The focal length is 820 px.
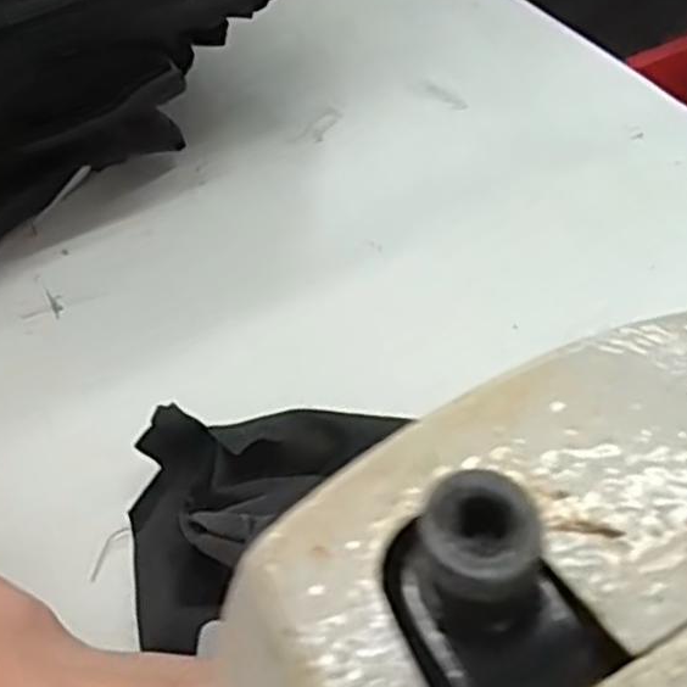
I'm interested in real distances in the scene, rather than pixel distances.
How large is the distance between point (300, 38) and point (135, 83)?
0.18 metres

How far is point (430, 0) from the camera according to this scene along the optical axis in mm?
583

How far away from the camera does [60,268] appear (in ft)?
1.34

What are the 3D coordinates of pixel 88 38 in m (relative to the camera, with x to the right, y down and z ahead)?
(-0.126, -0.150, 0.380)

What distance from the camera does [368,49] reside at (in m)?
0.56

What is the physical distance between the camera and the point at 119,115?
1.301ft

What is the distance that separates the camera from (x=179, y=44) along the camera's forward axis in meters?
0.43

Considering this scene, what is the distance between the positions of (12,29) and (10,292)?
12.8 centimetres

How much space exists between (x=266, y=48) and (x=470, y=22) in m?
0.16

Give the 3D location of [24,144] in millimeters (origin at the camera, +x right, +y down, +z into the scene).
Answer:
(-154, -96, 376)

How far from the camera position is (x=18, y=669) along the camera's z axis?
234 mm

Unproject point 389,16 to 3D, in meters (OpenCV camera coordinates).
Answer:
(0.032, -0.238, 0.573)

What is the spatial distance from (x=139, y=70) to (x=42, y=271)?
115mm

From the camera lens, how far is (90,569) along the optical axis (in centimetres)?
30.7

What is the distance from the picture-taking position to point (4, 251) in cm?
40.8

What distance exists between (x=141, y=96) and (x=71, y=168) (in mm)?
54

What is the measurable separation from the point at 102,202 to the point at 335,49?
0.21m

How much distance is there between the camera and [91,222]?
426mm
